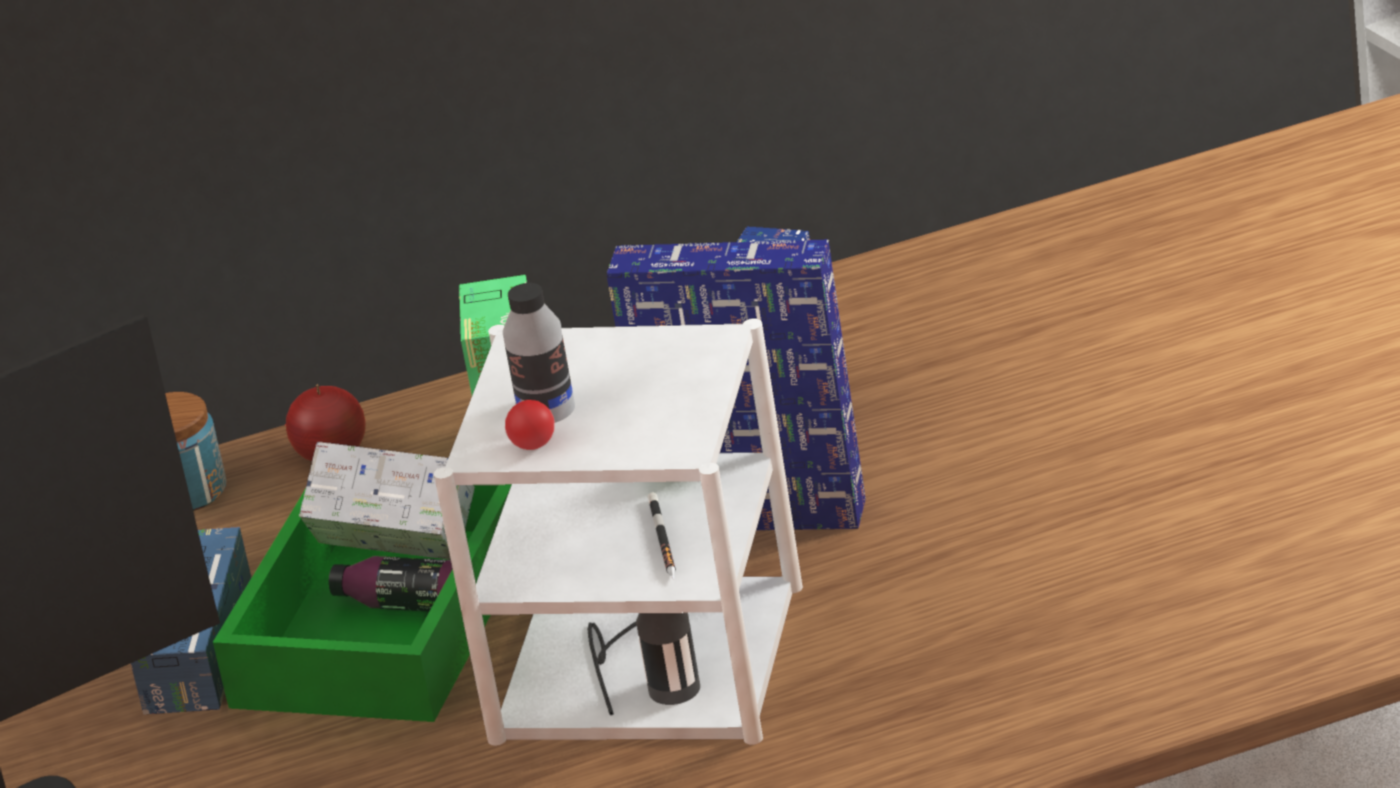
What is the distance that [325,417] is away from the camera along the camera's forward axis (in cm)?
452.4

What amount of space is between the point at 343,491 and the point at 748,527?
1.345ft

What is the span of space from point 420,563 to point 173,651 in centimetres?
24.8

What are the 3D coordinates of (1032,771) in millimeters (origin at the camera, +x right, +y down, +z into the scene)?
(285, 324, 4008)

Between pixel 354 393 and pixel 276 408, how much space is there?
0.281 ft

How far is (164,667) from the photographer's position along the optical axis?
4226mm

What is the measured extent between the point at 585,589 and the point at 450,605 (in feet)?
0.644

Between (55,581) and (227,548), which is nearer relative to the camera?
(55,581)

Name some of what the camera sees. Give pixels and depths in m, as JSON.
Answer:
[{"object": "box", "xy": [378, 500], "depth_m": 4.275}, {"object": "ball", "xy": [529, 425], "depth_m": 3.981}]

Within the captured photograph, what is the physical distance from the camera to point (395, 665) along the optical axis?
416.2 centimetres

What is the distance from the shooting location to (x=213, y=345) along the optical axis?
4.903m

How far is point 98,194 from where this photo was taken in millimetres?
4774

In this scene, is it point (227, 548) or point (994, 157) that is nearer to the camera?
point (227, 548)

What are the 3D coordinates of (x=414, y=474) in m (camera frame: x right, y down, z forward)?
(-0.261, 0.074, 4.279)

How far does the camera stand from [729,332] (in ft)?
13.529

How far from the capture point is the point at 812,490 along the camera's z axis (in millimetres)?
4333

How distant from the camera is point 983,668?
4141 mm

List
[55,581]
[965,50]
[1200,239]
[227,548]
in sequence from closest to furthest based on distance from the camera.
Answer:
[55,581]
[227,548]
[1200,239]
[965,50]
